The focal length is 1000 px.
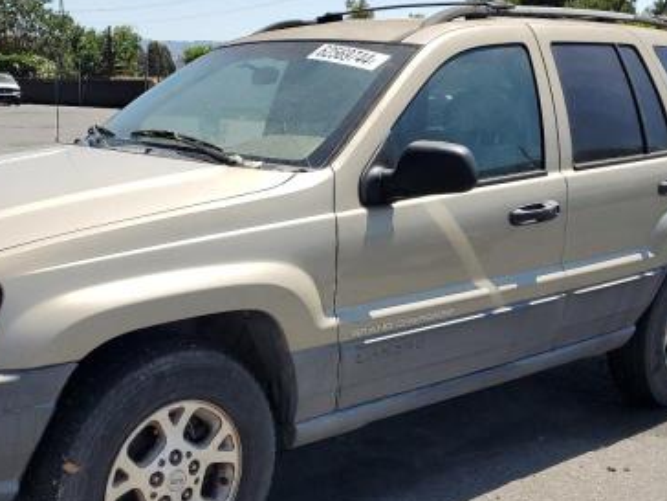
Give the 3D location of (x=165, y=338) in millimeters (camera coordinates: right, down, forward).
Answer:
(-505, 265, 2982)

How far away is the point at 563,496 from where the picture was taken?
3991 millimetres

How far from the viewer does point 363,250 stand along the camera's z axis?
3362 mm

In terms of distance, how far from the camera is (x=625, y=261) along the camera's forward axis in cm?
446

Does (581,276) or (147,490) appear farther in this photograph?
(581,276)

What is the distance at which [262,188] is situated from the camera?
10.4 feet

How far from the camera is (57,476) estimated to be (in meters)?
2.73

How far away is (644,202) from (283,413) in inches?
82.2

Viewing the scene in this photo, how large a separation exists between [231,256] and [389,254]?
65 centimetres

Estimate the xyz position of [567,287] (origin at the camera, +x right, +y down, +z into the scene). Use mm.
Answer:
(955, 152, 4173)

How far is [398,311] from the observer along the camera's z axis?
11.5 feet

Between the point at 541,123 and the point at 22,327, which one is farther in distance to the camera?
the point at 541,123

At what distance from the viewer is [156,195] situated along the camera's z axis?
9.90 ft

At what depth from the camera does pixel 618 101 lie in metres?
4.57

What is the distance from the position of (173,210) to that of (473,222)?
1.25 m

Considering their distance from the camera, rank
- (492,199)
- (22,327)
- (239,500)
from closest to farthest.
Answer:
(22,327) → (239,500) → (492,199)

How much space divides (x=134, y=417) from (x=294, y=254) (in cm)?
73

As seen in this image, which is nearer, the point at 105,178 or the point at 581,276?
the point at 105,178

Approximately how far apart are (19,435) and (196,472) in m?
0.62

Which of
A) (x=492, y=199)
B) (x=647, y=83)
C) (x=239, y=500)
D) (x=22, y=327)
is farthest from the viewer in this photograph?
(x=647, y=83)

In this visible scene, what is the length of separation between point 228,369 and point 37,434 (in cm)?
62

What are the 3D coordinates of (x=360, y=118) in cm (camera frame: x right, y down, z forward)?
(9, -45, 348)

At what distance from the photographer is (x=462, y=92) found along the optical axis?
12.6ft
